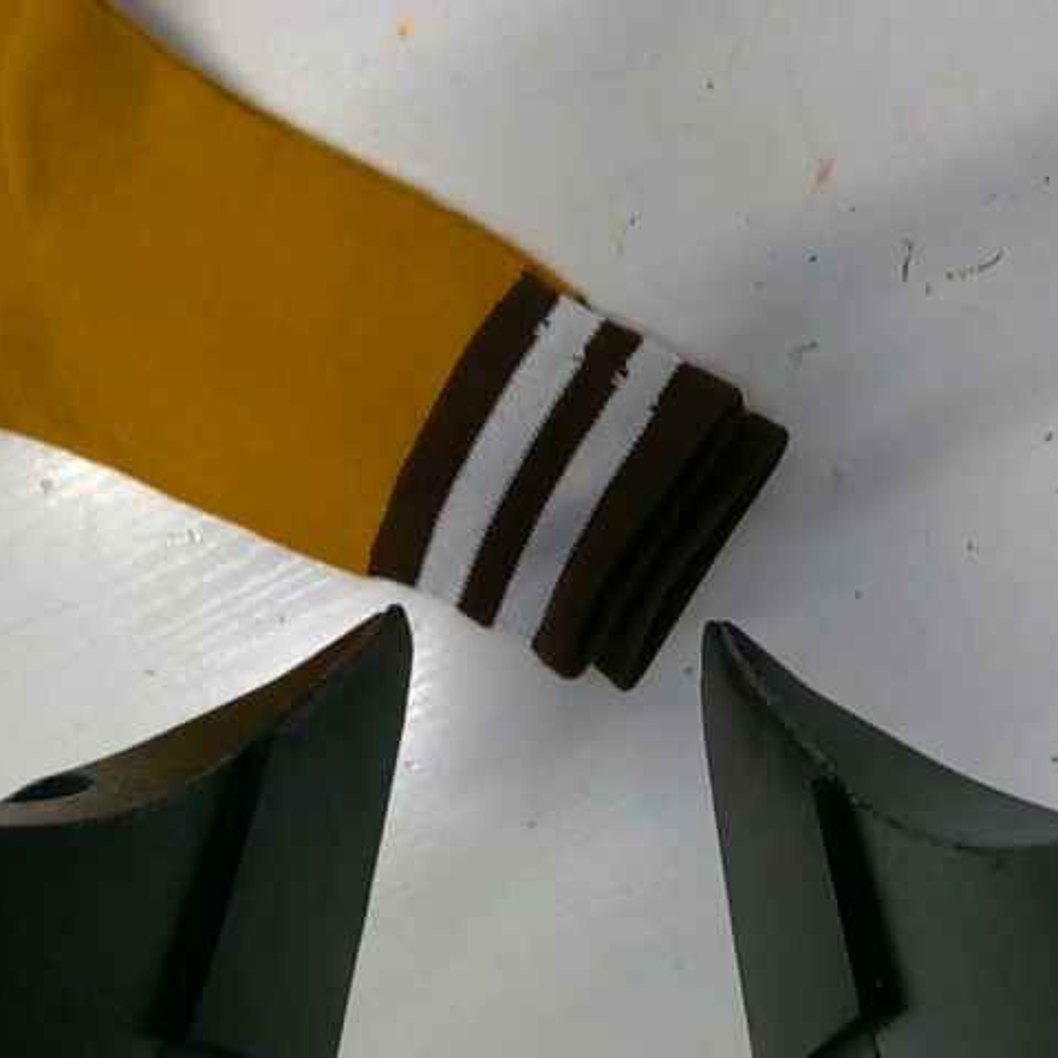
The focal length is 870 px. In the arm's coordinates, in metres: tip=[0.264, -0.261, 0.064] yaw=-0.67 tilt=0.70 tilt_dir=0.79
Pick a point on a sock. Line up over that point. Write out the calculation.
Sock: at (146, 281)
Where the gripper would land: (543, 573)
Gap right in the image ≈ -0.083 m
Gap up in the image ≈ 0.063 m
Image right, in the arm's axes = (cos(yaw), sin(yaw)) = (cos(-0.67), sin(-0.67)) = (0.784, -0.621)
Image up, in the arm's axes = (-sin(yaw), cos(yaw)) = (0.621, 0.784)
Move = gap right × image right + gap up × image up = -0.083 × (0.784, -0.621) + 0.063 × (0.621, 0.784) = (-0.026, 0.101) m
Goal = tip + move = (0.264, -0.261) + (-0.026, 0.101) = (0.238, -0.160) m
Length of the move = √((-0.026)² + 0.101²) = 0.104 m
Already lined up (within 0.02 m)? 0.104 ≥ 0.02, so no
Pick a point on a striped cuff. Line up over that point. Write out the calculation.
Striped cuff: at (578, 479)
Where the gripper would land: (543, 573)
Gap right in the image ≈ 0.007 m
Gap up in the image ≈ 0.021 m
Image right, in the arm's axes = (cos(yaw), sin(yaw)) = (cos(-0.67), sin(-0.67)) = (0.784, -0.621)
Image up, in the arm's axes = (-sin(yaw), cos(yaw)) = (0.621, 0.784)
Move = gap right × image right + gap up × image up = 0.007 × (0.784, -0.621) + 0.021 × (0.621, 0.784) = (0.019, 0.012) m
Goal = tip + move = (0.264, -0.261) + (0.019, 0.012) = (0.283, -0.249) m
Length of the move = √(0.019² + 0.012²) = 0.022 m
Already lined up (within 0.02 m)? 0.022 ≥ 0.02, so no
